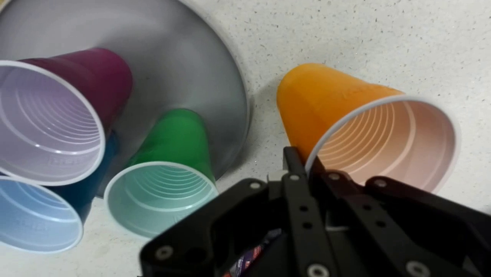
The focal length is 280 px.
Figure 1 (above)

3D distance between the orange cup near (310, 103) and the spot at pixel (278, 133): 0.170 m
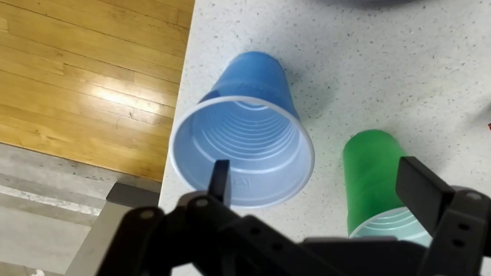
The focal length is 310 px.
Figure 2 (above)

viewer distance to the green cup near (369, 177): 0.260 m
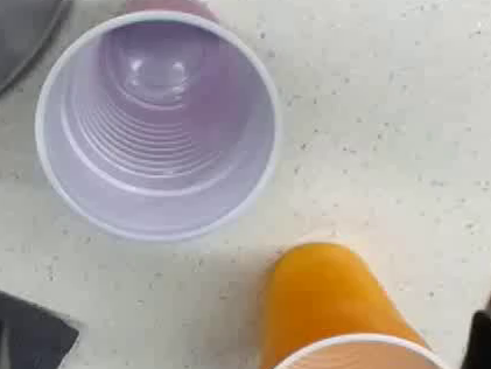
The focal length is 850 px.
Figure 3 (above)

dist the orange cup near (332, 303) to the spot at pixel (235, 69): 0.115 m
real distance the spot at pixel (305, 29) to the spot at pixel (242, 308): 0.160 m
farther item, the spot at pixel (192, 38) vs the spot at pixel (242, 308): The spot at pixel (242, 308)
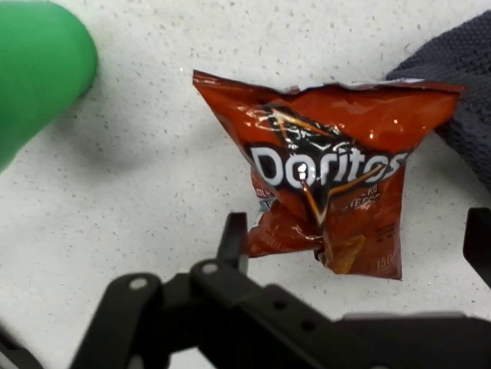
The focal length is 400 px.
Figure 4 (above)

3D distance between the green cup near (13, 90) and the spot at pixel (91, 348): 0.135 m
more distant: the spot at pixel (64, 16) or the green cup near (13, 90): The spot at pixel (64, 16)
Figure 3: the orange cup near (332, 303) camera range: 0.402 m
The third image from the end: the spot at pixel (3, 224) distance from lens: 1.903 m
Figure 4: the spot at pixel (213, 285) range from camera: 0.105 m
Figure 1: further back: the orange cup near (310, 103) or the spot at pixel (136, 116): The spot at pixel (136, 116)
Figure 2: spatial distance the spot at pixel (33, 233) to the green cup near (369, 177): 2.257 m
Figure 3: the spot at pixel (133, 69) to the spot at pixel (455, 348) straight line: 0.244 m
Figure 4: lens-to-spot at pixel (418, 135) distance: 0.193 m
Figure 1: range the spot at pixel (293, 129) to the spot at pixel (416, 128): 0.076 m
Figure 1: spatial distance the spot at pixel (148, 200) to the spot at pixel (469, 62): 0.365 m
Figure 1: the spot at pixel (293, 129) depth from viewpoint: 0.186 m
